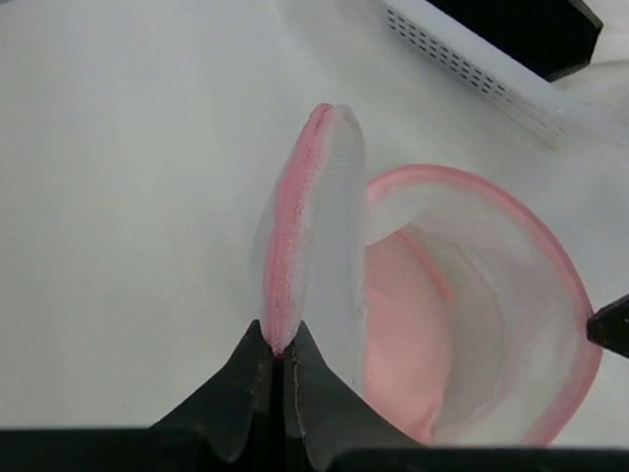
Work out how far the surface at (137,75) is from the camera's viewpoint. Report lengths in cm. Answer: approximately 49 cm
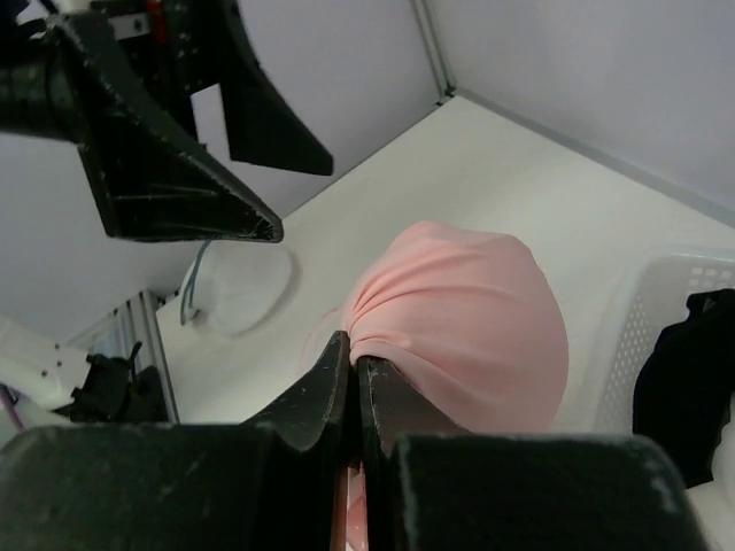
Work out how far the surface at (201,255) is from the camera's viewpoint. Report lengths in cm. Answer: approximately 67 cm
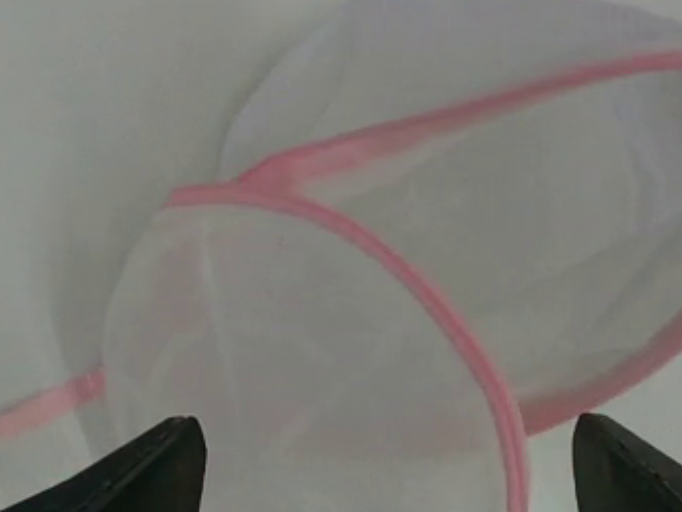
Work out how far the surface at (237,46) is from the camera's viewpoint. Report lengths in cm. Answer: approximately 35 cm
